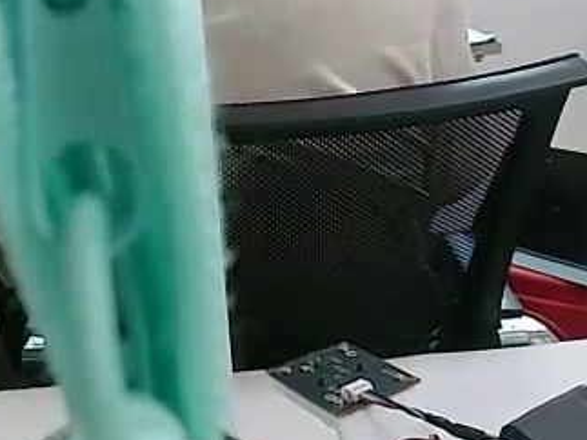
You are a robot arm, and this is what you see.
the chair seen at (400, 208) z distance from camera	65.3 centimeters
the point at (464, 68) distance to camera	63.7 centimeters
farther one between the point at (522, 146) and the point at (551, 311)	The point at (551, 311)
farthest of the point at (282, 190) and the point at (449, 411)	The point at (282, 190)
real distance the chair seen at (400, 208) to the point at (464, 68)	11.2 centimeters
